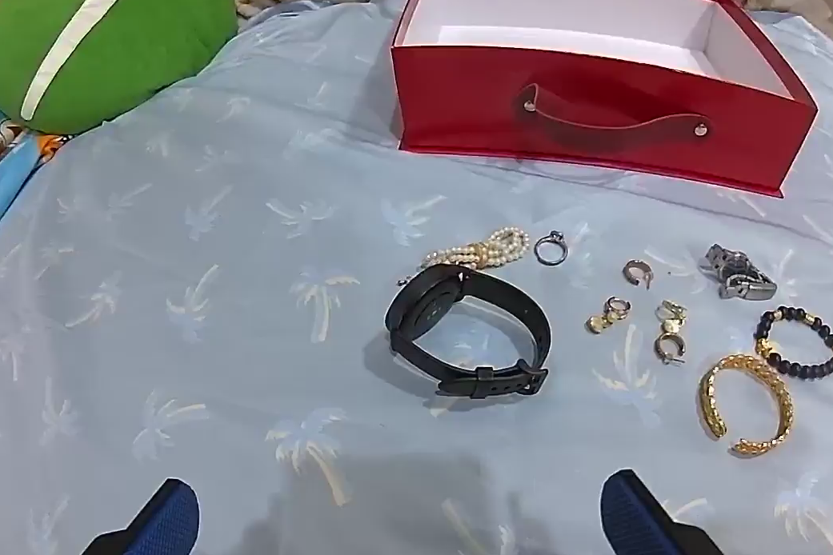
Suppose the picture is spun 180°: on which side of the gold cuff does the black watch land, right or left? right
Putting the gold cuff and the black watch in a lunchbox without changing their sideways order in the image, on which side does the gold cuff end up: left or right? right
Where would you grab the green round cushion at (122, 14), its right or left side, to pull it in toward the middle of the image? right
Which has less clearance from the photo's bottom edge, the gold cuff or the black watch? the gold cuff
